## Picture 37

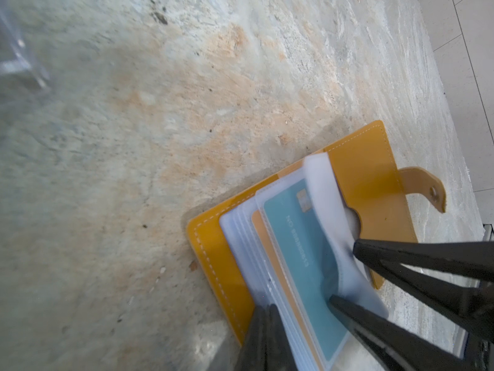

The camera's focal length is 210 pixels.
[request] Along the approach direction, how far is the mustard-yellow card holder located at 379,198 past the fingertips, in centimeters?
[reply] 7.3 centimeters
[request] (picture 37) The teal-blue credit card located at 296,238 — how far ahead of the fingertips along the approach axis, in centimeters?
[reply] 2.5 centimeters
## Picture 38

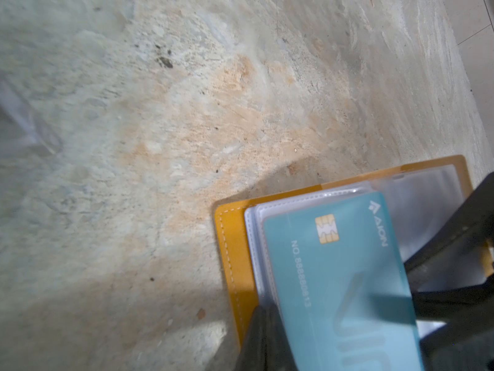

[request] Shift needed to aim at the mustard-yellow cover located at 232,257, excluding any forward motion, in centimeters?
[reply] left by 1.4 centimeters, up by 2.2 centimeters
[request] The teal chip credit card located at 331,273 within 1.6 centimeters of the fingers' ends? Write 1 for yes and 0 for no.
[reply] 0
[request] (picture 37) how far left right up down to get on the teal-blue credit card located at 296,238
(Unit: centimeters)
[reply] right by 1.7 centimeters, up by 2.2 centimeters
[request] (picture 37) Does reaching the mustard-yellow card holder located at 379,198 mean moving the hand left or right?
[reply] right
